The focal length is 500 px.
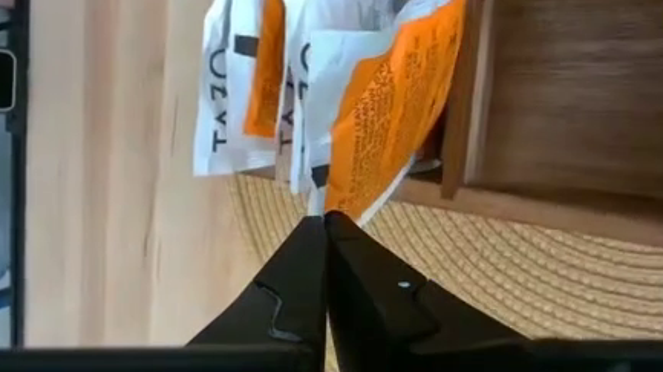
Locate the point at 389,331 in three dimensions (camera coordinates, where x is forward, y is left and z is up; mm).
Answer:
(63, -7, -18)

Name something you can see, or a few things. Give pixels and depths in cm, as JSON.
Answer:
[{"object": "orange tea sachet", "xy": [380, 103], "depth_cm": 12.6}, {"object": "wooden box", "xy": [594, 88], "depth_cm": 17.4}]

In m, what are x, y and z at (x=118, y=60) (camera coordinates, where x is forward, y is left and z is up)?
(0.294, 0.131, 0.077)

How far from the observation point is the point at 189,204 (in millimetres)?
279

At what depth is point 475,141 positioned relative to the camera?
0.177 metres

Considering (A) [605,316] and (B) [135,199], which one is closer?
(A) [605,316]

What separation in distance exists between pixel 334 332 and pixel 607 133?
130 millimetres

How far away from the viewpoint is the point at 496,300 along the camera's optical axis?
0.679 ft

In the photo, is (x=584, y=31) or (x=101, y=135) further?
(x=101, y=135)

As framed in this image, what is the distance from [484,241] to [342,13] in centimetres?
11.4

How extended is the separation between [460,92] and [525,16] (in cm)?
3.8

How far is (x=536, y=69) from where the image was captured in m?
0.181

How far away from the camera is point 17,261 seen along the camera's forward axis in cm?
37.4

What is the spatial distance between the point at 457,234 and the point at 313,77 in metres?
0.116

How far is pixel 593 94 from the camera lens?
174 millimetres

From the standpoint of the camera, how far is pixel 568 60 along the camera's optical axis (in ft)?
0.577

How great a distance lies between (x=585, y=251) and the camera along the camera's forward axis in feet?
0.624
